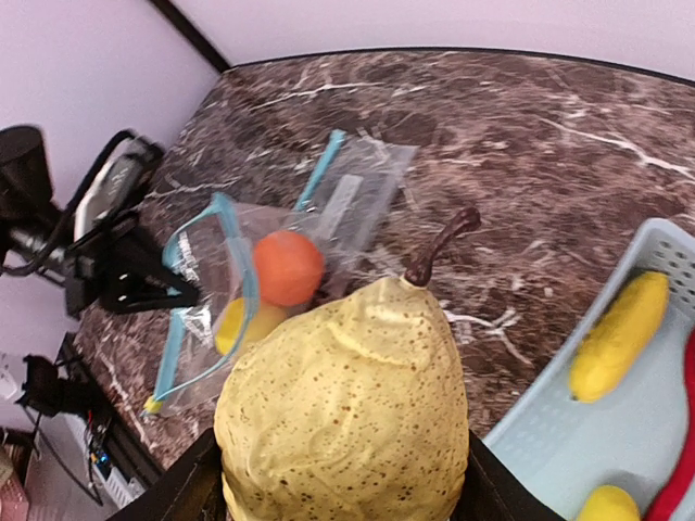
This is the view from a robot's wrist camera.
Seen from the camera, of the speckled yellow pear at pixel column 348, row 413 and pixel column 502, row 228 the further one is pixel column 502, row 228.
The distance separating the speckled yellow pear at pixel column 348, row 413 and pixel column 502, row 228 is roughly 13.0 inches.
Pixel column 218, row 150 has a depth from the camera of 24.6 inches.
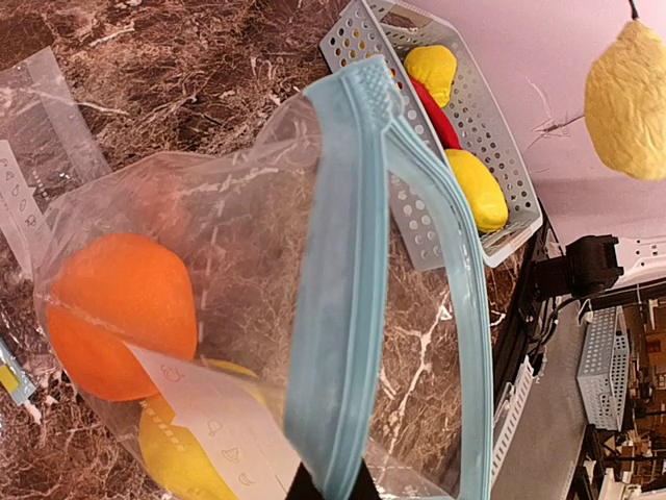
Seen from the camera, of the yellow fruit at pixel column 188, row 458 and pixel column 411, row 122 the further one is pixel column 411, row 122.
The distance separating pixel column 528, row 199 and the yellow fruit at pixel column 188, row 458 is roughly 17.8 inches.
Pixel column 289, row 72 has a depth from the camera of 12.4 inches.
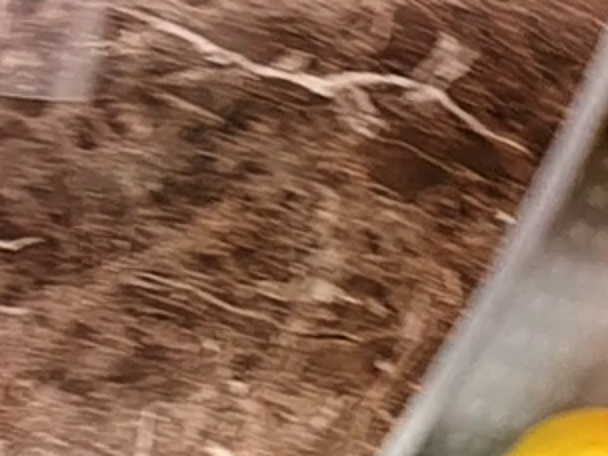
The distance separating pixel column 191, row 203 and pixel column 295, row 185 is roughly 1.8 inches.
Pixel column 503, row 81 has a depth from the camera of 10.3 inches.
